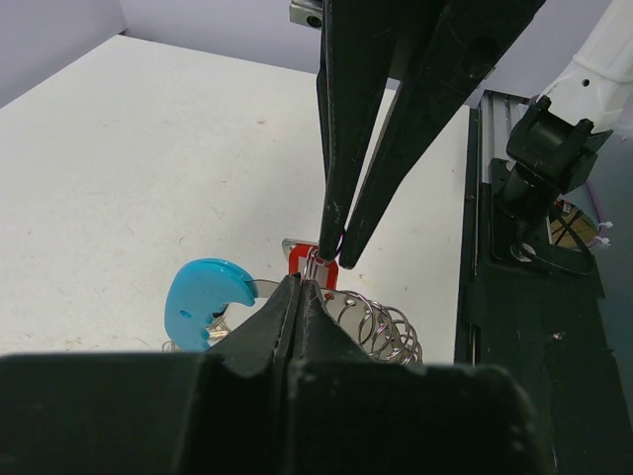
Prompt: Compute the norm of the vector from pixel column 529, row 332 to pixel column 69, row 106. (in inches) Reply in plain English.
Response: I'd say 28.0 inches.

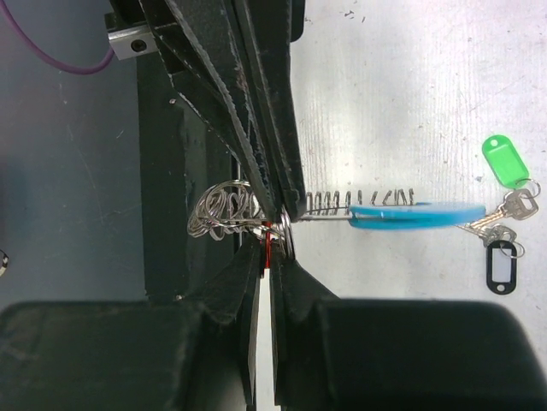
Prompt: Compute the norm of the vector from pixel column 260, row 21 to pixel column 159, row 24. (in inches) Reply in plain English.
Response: I'd say 1.9 inches.

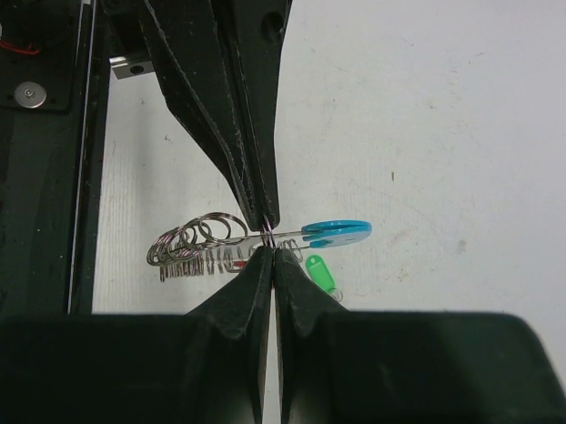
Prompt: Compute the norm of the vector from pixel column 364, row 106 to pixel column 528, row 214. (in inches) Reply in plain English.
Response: I'd say 11.1 inches.

